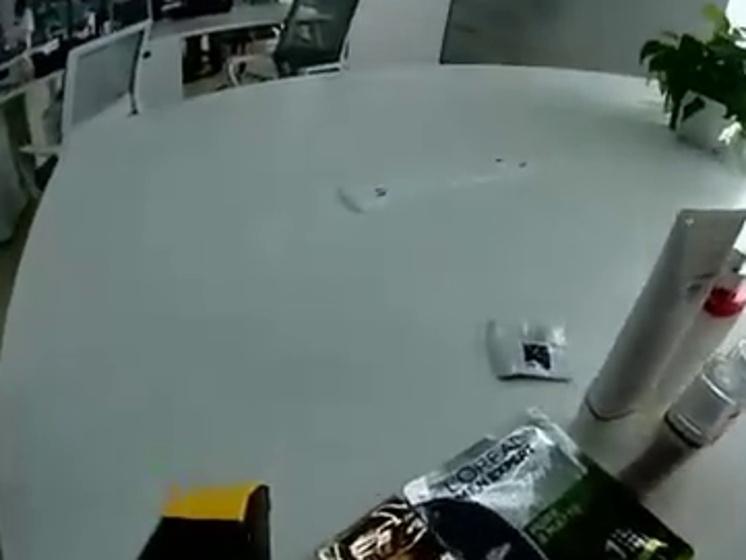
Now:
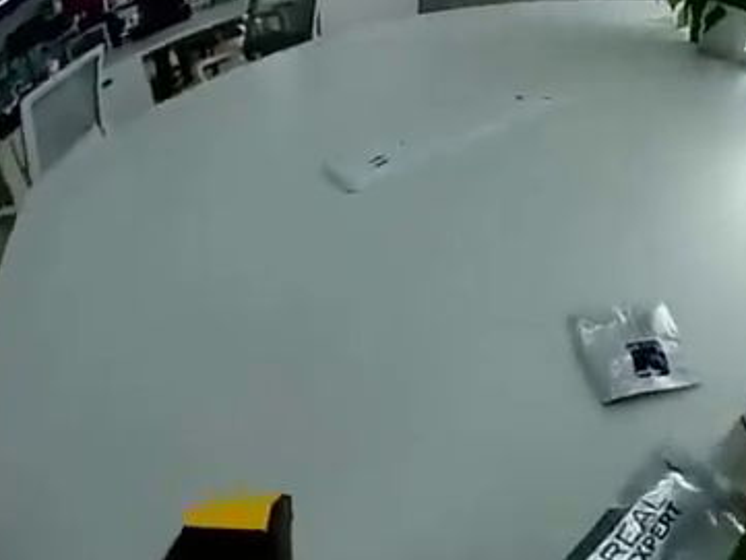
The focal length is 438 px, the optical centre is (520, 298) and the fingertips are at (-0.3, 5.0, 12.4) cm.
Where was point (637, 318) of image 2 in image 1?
[537, 330]
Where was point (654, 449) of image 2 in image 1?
[524, 409]
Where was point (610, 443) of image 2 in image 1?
[495, 400]
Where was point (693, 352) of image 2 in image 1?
[575, 363]
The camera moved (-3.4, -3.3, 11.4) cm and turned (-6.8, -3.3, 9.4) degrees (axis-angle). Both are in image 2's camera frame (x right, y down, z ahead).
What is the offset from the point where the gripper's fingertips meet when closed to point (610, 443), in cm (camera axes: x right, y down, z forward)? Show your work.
Same point in image 1: (495, 400)
Lens distortion: small
With the camera's turn undone = (495, 400) rotated by (6.8, 3.3, -9.4) degrees = (533, 347)
Parallax in y = 347 − 443 = -96 px
Pixels from centre = 347 − 298 = 49 px
Depth = (focal length × move down − pixels from centre × move ahead) / parallax = (438 × (-3.3) − 49 × 11.4) / (-96) = (-1445.4 − 558.6) / (-96) = -2004 / (-96) = 20.9 cm
Right of the camera ≈ 4.5 cm
Down from the camera ≈ 7.3 cm
Offset = (right, down, depth) − fingertips = (4.5, 7.3, 20.9) − (-0.3, 5.0, 12.4) = (4.8, 2.3, 8.5) cm
Would closing now pinch that exact spot? no
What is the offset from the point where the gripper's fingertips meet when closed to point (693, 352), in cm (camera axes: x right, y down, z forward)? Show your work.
Same point in image 1: (575, 363)
Lens distortion: too large to triangulate
Depth by eye ≈ 23.9 cm
Right of the camera ≈ 10.0 cm
Down from the camera ≈ 3.1 cm
Offset = (right, down, depth) − fingertips = (10.0, 3.1, 23.9) − (-0.3, 5.0, 12.4) = (10.3, -1.9, 11.5) cm
Would closing now pinch that exact spot? no
